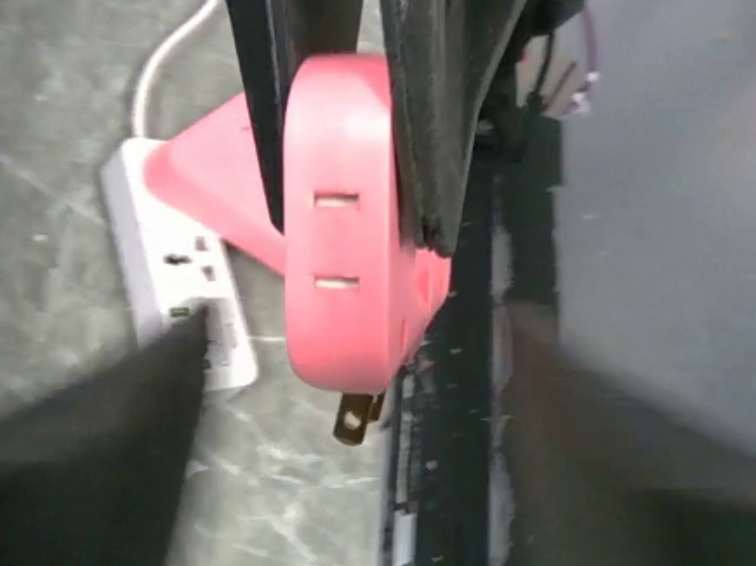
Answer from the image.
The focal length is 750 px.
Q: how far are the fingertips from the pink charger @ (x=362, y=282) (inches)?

1.5

